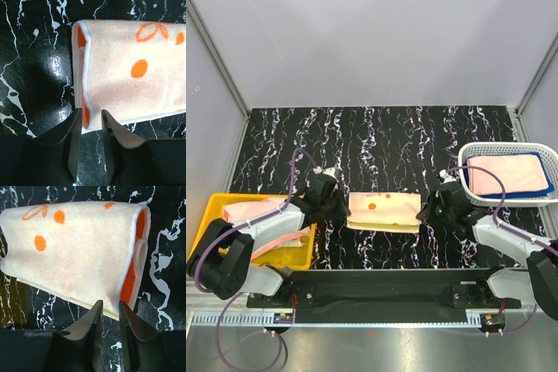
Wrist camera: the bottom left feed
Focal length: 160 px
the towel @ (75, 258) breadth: 12.7 cm.
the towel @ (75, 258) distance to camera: 19.9 cm.
